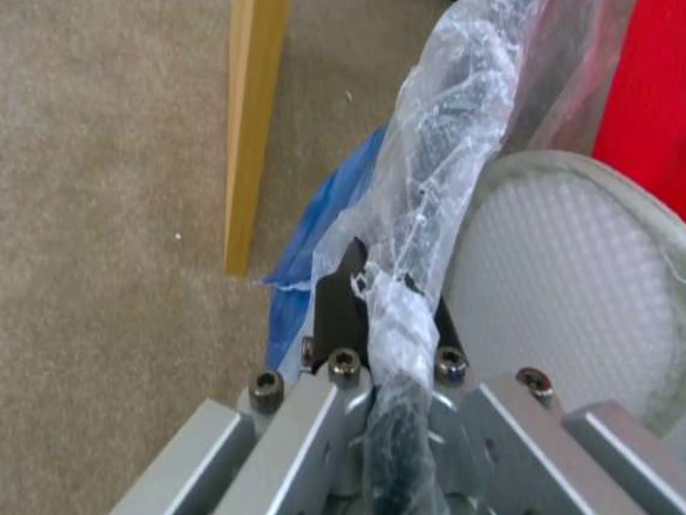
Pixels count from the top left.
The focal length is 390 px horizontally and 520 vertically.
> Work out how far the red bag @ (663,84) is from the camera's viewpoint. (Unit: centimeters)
10.7
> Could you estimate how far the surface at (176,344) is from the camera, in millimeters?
399
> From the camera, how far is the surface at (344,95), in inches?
26.0
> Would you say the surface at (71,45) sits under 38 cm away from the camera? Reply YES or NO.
NO.
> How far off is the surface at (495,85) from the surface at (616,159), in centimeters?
4.9
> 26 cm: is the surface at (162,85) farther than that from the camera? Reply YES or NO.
YES.
